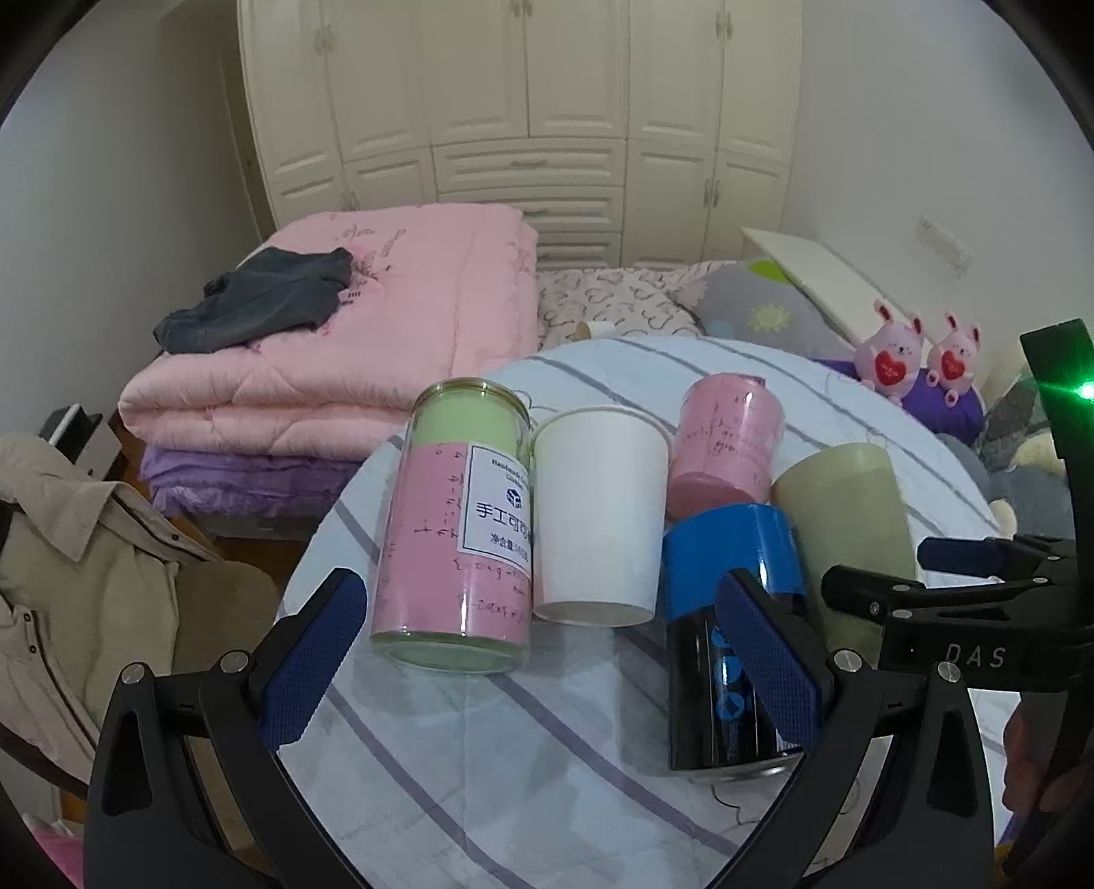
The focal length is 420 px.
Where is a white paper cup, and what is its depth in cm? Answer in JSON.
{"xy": [597, 520], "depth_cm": 16.8}
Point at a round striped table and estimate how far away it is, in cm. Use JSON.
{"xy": [521, 767], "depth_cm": 14.6}
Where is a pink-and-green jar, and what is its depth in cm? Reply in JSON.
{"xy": [459, 541], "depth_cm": 15.5}
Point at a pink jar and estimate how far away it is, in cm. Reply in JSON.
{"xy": [724, 436], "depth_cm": 19.6}
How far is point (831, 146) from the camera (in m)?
1.04
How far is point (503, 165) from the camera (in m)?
1.44
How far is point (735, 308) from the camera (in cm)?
101.0
